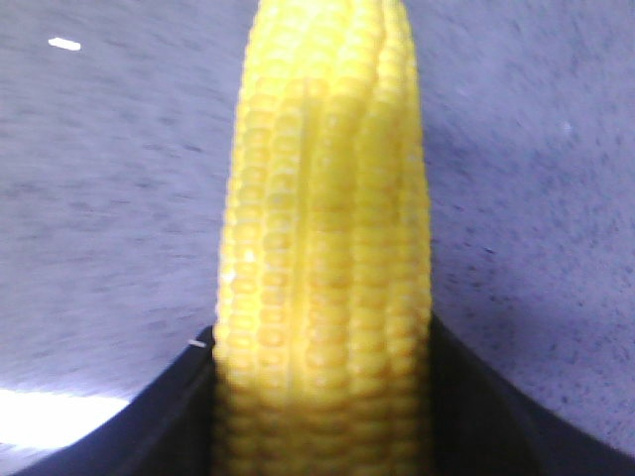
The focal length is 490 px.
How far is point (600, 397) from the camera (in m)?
0.206
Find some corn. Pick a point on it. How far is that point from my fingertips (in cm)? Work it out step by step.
Where the fingertips would meet: at (326, 360), depth ~ 11.7 cm
Corn: at (327, 228), depth ~ 9.6 cm
Ahead = object depth - fingertip depth = 9.6 - 11.7 = -2.1 cm
Right of the fingertips ~ 0.0 cm
Down from the fingertips ~ -3.2 cm
Total distance = sqrt(ahead**2 + right**2 + down**2) = sqrt((-2.1)**2 + 0.0**2 + (-3.2)**2) = 3.8 cm
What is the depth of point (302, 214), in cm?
9.6
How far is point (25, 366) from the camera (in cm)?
18.7
